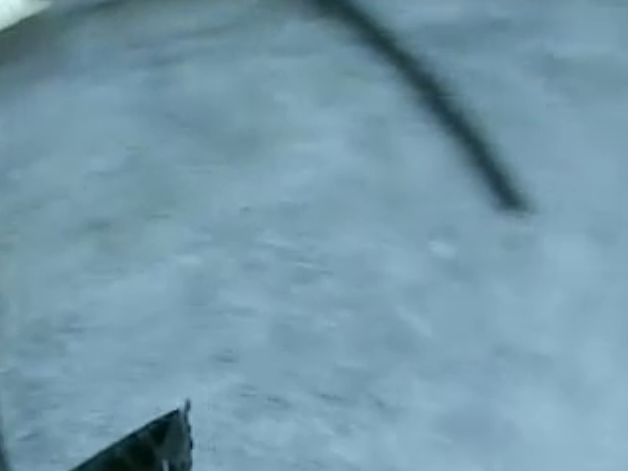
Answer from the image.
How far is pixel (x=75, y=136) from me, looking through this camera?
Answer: 8.1 inches
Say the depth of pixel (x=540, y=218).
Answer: 8.1 inches
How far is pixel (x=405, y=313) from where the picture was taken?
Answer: 8.5 inches
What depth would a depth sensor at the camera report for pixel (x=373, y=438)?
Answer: 8.9 inches
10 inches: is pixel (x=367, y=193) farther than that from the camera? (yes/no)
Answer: no
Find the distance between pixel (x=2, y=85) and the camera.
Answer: 8.0 inches
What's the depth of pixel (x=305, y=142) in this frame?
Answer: 8.0 inches
